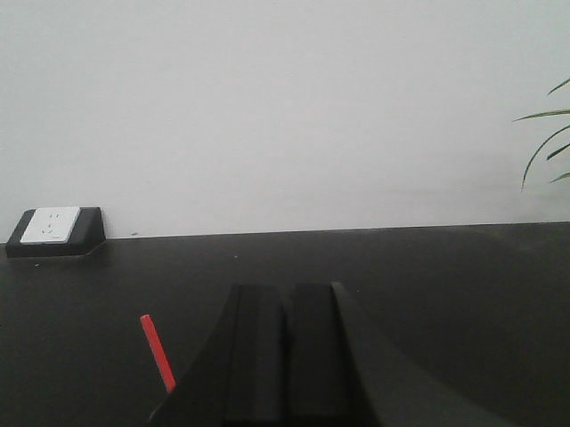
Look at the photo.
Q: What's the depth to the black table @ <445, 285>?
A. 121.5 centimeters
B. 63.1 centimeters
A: B. 63.1 centimeters
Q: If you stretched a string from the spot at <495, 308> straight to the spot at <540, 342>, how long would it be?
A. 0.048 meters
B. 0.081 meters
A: B. 0.081 meters
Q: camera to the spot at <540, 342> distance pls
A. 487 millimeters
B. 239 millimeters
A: A. 487 millimeters
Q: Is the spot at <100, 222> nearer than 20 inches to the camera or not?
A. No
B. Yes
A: A. No
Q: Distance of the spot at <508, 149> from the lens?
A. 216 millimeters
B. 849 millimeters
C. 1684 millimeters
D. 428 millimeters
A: B. 849 millimeters
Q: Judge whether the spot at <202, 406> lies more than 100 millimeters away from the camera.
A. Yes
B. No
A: B. No
